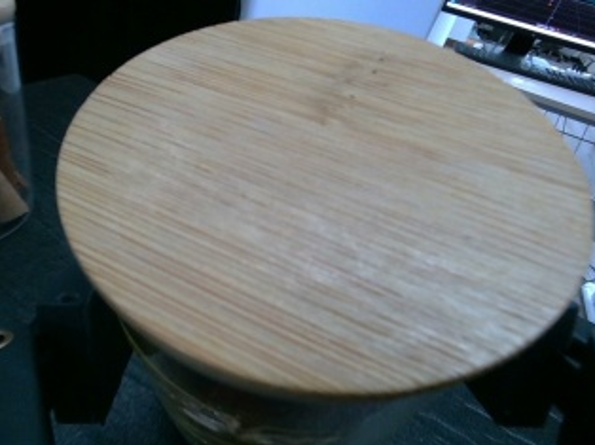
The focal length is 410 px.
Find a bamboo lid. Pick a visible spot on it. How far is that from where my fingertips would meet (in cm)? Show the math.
Where the fingertips would meet: pixel (277, 258), depth ~ 11.2 cm
Bamboo lid: pixel (328, 211), depth ~ 4.3 cm
Ahead = object depth - fingertip depth = 4.3 - 11.2 = -6.9 cm
Right of the fingertips ~ 0.0 cm
Down from the fingertips ~ -1.0 cm
Straight-line distance = sqrt(ahead**2 + right**2 + down**2) = sqrt((-6.9)**2 + 0.0**2 + (-1.0)**2) = 7.0 cm
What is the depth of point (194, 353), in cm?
3.5
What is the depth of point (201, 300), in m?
0.037
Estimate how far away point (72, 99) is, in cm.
27.2
